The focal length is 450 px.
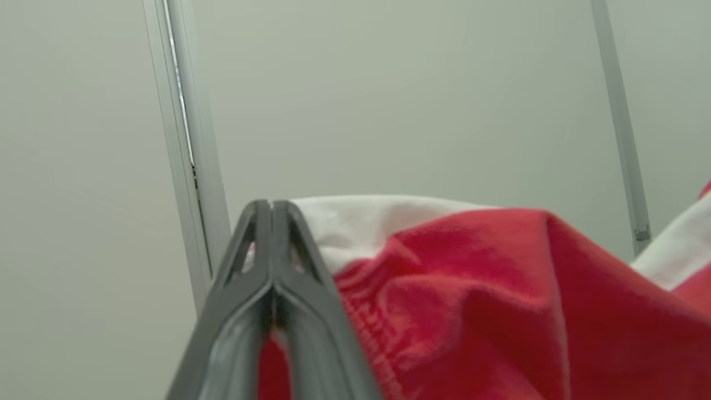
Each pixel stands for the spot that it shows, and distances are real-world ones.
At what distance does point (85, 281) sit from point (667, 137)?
131.9 centimetres

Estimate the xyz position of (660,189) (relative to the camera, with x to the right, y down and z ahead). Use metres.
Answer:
(0.728, -0.026, 1.192)

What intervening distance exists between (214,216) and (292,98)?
229 millimetres

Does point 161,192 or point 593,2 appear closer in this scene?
point 161,192

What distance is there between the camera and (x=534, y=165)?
1018 millimetres

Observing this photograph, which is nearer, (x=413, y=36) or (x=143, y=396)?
(x=143, y=396)

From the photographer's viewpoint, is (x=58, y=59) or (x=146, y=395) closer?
(x=58, y=59)

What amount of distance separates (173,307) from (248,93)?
33.6 centimetres

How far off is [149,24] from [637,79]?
3.621ft

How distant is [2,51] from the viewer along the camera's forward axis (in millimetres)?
496

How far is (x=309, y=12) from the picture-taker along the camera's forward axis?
2.428 feet

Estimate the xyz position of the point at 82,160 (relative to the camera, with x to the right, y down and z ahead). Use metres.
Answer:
(-0.359, -0.051, 0.545)

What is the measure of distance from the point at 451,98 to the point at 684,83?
73.7 cm

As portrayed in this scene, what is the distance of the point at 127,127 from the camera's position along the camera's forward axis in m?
0.580

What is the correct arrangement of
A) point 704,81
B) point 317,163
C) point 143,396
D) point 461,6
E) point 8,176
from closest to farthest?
point 8,176, point 143,396, point 317,163, point 461,6, point 704,81

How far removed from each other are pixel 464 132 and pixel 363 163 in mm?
245

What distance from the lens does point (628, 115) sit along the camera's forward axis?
1.137m

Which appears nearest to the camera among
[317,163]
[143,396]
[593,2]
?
[143,396]

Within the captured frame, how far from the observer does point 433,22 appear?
0.882m

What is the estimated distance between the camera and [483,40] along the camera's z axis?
0.949 m

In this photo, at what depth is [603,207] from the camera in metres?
1.140

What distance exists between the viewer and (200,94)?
63.5 cm

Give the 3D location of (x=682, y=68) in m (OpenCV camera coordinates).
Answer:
(0.822, -0.336, 1.240)
